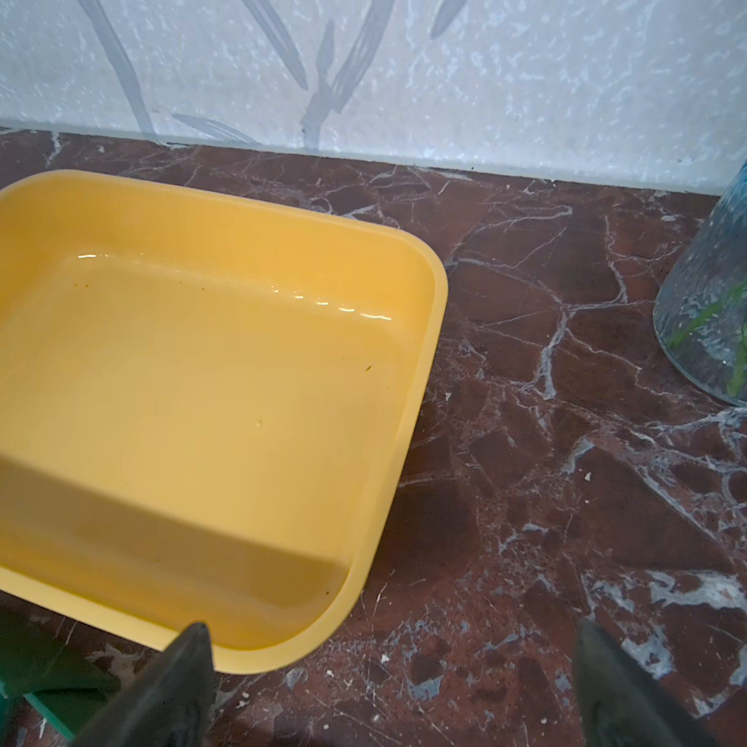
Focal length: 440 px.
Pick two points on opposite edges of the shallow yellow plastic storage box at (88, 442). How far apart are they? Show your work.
True size ≈ 26.2 cm
Edge pixels: (35, 602), (173, 187)
Size in pixels = √((173 − 35)² + (602 − 187)²) = 437 px
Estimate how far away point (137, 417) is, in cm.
31.2
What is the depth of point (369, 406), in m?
0.31
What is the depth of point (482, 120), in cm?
43.1
